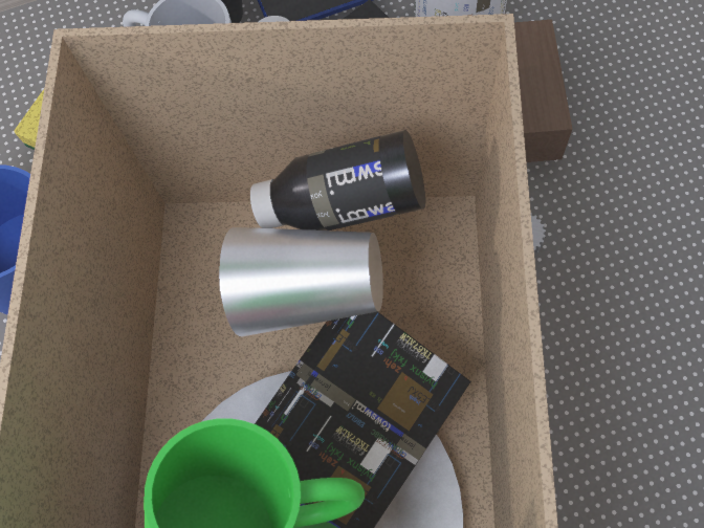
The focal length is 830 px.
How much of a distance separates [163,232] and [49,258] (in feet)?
0.71

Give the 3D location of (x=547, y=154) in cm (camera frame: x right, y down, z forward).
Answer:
(15.7, -8.8, 66.6)

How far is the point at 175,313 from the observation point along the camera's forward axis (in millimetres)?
641

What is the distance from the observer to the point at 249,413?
0.59 metres

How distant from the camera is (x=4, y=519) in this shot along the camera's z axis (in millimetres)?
395

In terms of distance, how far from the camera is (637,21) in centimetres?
72.0

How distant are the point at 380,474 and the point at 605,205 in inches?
11.29

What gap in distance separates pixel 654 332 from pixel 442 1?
0.30 metres

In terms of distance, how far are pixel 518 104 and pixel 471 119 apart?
11.6 cm

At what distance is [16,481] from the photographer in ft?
1.34

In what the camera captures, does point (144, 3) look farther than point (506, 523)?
Yes

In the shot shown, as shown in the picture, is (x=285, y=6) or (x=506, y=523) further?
(x=285, y=6)

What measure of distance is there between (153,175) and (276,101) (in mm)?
144

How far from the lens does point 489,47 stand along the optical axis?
1.584 ft

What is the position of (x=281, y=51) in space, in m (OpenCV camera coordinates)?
(-0.041, -0.124, 0.487)

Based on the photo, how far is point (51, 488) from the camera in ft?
1.47

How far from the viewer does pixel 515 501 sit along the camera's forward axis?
45.7 centimetres

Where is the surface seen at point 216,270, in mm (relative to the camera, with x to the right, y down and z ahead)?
(-106, 5, 652)

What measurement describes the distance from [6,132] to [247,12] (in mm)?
233

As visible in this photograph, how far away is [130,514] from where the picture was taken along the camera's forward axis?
0.57m
